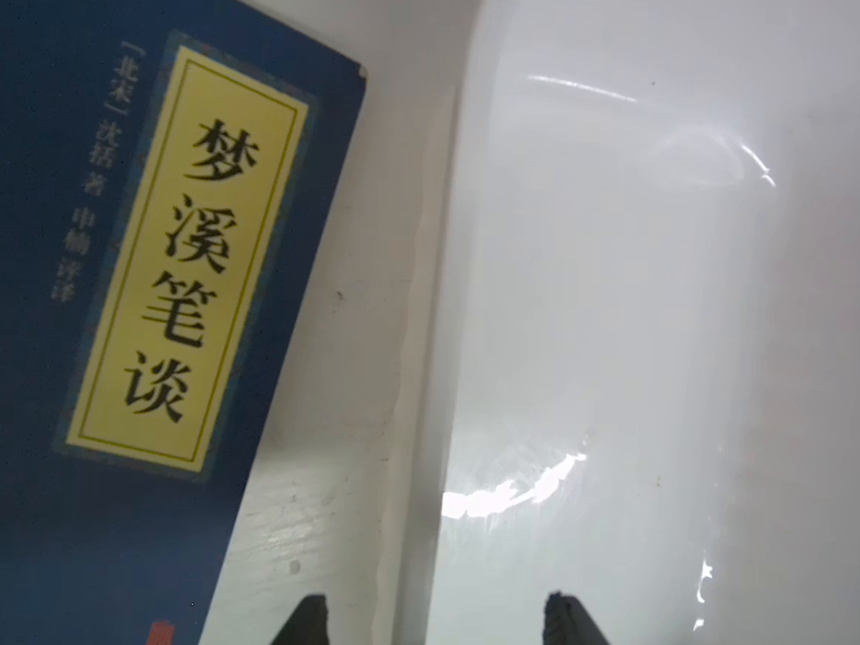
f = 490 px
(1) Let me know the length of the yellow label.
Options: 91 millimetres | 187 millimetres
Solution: 91 millimetres
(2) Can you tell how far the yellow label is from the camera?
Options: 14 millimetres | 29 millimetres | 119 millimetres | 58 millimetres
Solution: 119 millimetres
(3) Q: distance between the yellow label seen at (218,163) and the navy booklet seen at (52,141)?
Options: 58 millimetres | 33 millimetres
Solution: 33 millimetres
